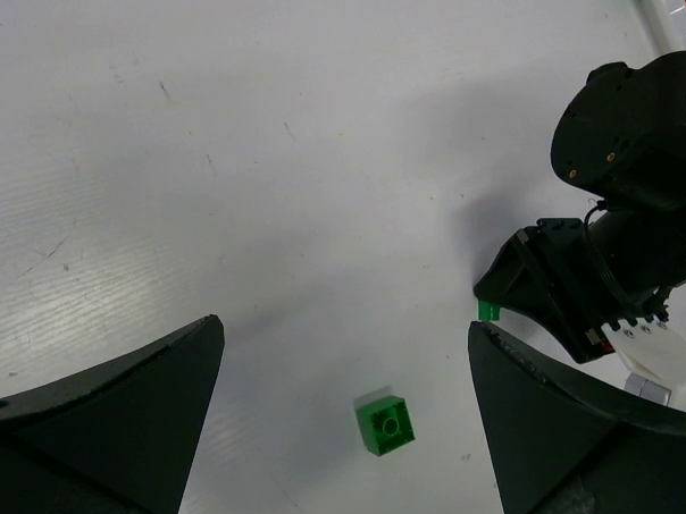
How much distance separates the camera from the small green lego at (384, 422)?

about 0.315 m

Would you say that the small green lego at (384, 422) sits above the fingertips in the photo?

no

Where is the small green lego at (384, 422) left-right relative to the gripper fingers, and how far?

right 0.021 m

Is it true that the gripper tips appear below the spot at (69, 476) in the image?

no

